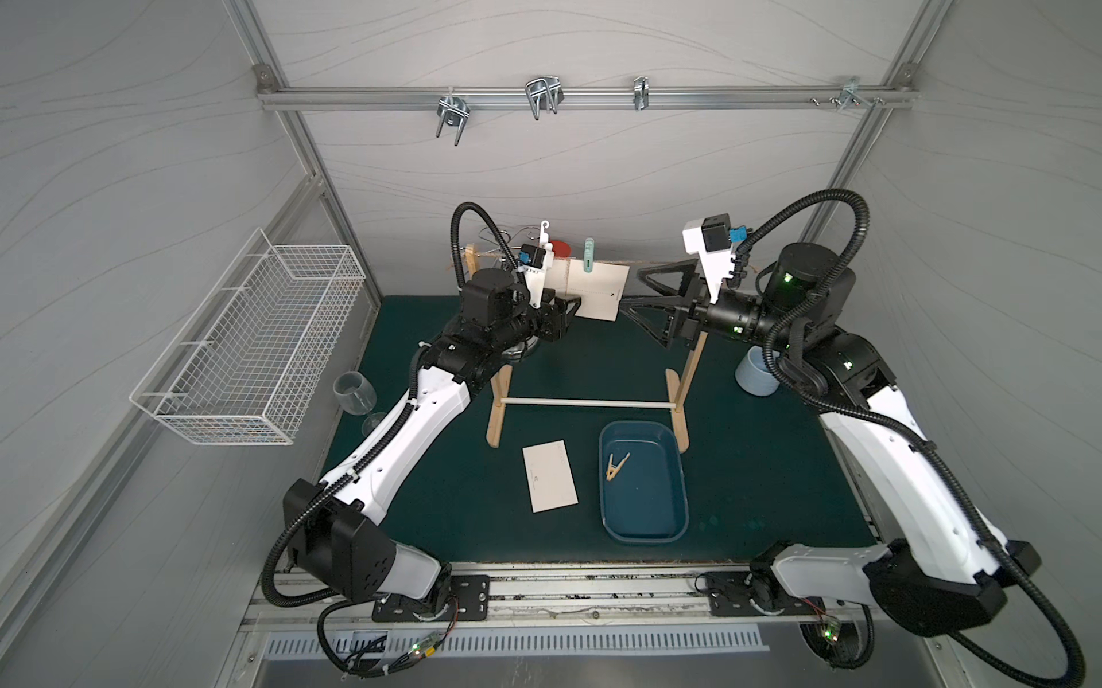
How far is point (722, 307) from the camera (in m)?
0.48
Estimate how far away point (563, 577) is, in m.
0.78
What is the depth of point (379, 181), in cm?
96.1
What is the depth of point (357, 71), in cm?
80.5
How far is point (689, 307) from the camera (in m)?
0.46
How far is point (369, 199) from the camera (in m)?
1.00
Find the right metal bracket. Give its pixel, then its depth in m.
(850, 93), 0.786 m
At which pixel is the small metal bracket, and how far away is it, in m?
(641, 99), 0.796 m
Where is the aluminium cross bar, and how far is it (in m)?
(892, 96), 0.806 m
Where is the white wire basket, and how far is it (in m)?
(271, 330), 0.736 m
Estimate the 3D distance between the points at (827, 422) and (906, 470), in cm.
7.4
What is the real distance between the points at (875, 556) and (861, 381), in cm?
24.5
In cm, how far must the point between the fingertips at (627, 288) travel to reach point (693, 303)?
10.0
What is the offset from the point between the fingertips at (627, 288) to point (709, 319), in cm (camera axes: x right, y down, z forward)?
8.8, 4.3, -5.3
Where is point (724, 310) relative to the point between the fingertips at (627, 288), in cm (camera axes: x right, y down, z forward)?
10.3, 3.3, -6.1
